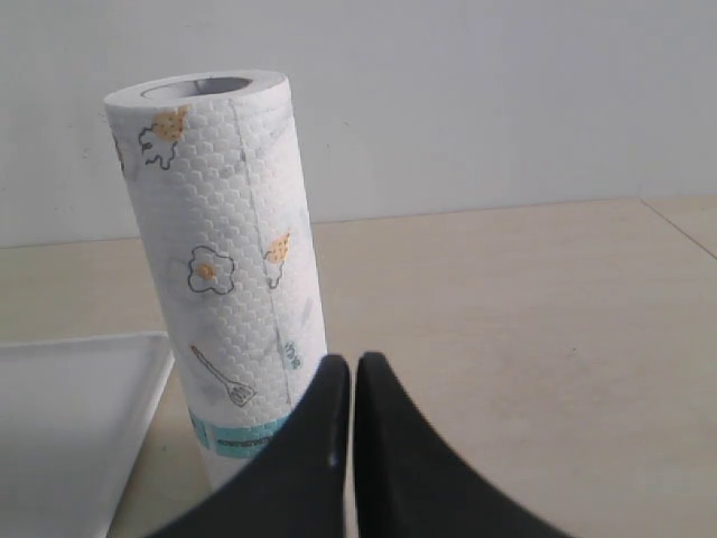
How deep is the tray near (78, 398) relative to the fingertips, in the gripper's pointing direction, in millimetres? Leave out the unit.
268
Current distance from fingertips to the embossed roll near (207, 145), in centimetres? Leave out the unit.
13.8
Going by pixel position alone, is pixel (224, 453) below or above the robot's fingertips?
below
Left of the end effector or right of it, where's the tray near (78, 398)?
left
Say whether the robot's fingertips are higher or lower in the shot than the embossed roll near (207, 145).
lower
